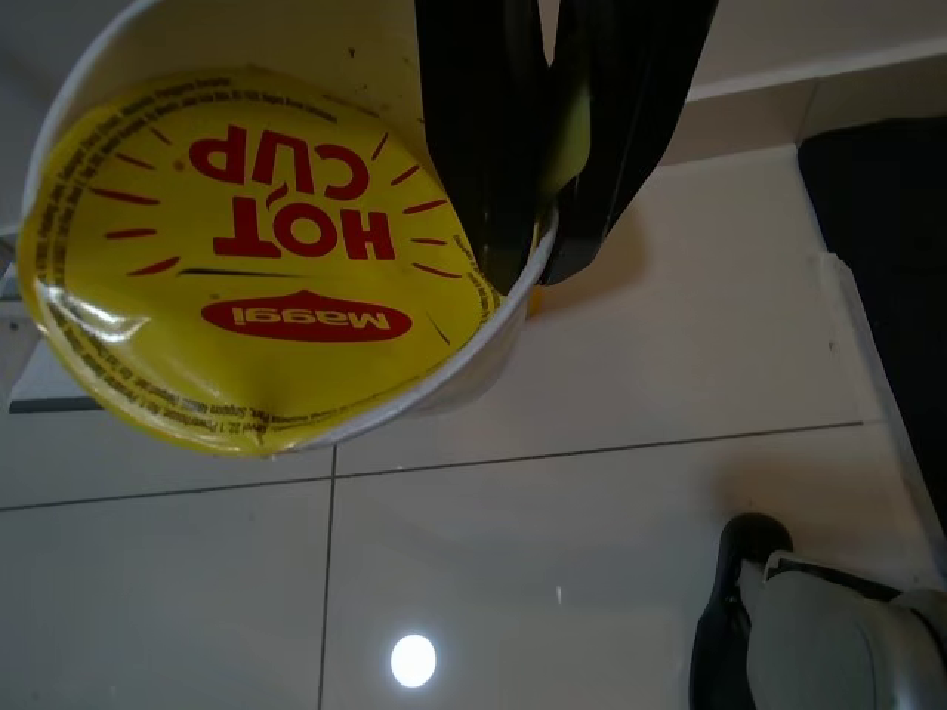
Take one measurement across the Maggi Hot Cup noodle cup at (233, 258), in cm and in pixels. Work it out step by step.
Physical size ≈ 8.3 cm
Edges: (57, 354), (416, 160)
Apparent size = √((416 − 57)² + (354 − 160)²) = 408 px
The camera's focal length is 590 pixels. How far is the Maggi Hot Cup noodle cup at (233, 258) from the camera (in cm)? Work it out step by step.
Distance = focal length × physical size / apparent size = 590 × 8.3 / 408 = 12.0 cm
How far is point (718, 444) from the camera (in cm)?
56.7
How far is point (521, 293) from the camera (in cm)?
8.2
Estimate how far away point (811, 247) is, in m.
0.626
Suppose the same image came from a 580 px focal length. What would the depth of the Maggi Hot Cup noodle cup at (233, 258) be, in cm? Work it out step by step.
Distance = focal length × physical size / apparent size = 580 × 8.3 / 408 = 11.8 cm
